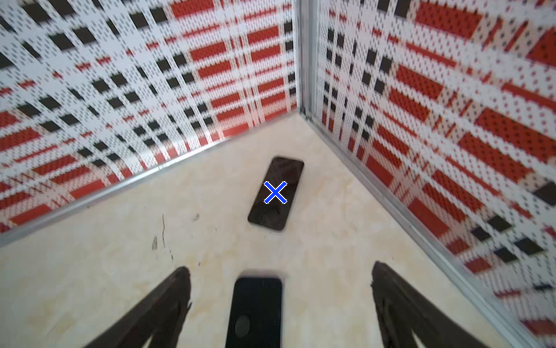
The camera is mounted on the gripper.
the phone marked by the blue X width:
6.5 cm.
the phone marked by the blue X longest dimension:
13.8 cm.
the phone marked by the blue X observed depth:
35.2 cm.
